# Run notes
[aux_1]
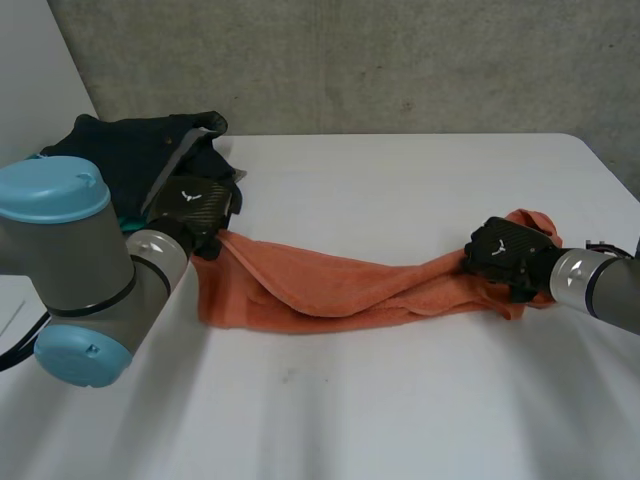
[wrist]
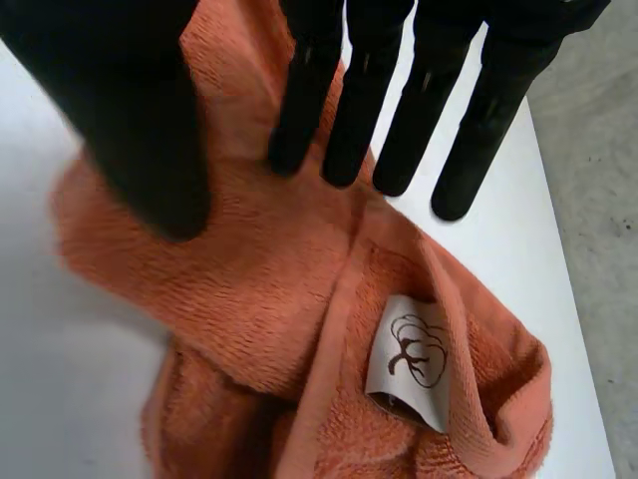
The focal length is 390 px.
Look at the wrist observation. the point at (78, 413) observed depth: 13.3cm.
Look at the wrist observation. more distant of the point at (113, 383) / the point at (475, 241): The point at (475, 241).
